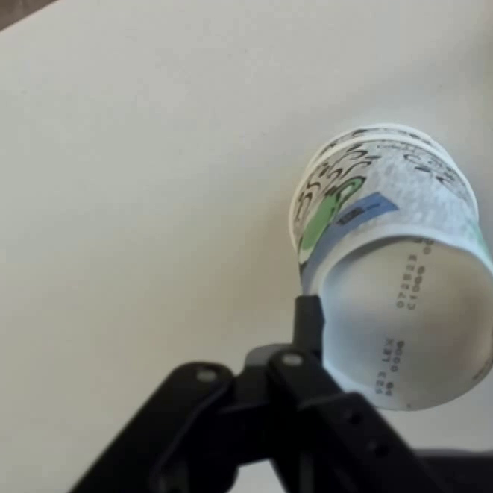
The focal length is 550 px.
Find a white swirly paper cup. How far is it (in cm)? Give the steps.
Pixel: (395, 263)
Opposite edges: (305, 293), (483, 241)
Apparent size = √((483 - 305)² + (293 - 241)²) = 185 px
Real size ≈ 5.6 cm
Distance = focal length · real size / apparent size = 550 · 5.6 / 185 = 16.6 cm
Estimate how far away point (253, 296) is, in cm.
31.4
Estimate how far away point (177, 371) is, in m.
0.12
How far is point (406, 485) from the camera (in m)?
0.08
